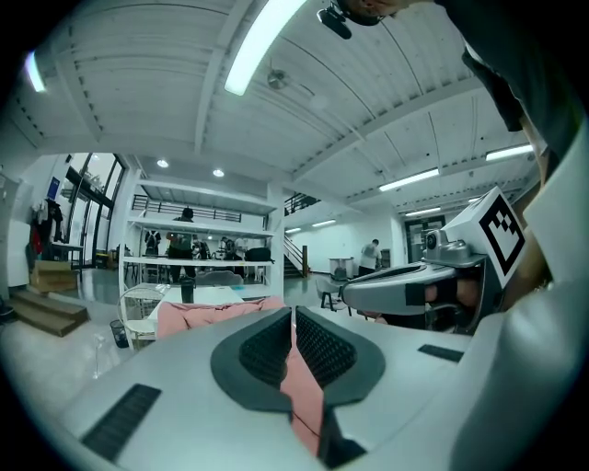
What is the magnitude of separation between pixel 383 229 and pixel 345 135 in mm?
3445

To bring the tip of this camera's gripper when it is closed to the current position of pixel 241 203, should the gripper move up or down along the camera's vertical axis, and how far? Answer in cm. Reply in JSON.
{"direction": "up", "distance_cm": 55.2}

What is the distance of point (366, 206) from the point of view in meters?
4.615

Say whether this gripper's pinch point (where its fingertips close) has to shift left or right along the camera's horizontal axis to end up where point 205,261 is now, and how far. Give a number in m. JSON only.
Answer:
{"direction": "left", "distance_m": 1.014}

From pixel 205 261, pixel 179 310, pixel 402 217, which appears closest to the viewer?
pixel 179 310

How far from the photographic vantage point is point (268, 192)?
2.663m

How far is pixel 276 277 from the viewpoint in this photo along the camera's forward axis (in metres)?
2.319

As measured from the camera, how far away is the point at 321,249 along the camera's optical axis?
18.665 feet

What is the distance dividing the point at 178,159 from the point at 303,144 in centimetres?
216.4

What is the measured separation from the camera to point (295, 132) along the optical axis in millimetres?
1822

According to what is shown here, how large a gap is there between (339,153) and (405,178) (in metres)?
1.425

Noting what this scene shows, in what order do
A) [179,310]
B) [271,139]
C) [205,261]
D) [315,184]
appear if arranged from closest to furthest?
[179,310], [205,261], [271,139], [315,184]

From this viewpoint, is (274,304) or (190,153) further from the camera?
(190,153)

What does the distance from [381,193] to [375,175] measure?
72.2 cm

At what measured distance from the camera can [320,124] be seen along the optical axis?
1.656 meters

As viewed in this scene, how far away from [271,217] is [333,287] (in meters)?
1.588

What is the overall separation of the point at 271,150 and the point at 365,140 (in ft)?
5.115

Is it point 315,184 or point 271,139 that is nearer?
point 271,139

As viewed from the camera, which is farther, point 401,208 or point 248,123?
point 401,208

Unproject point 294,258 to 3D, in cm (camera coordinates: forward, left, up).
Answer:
(543.9, -4.6, -80.5)

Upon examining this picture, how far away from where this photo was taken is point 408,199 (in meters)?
3.786

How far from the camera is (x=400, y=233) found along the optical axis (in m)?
4.499

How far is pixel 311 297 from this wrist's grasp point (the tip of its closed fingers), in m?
3.436

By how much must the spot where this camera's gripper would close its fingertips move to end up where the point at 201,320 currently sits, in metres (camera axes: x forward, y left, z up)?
(0.407, 0.437, -0.331)

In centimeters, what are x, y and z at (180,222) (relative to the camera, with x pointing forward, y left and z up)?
(129.0, 125.2, 17.4)

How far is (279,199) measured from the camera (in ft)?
8.993

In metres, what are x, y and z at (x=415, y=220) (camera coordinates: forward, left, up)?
(4.586, -4.963, 0.714)
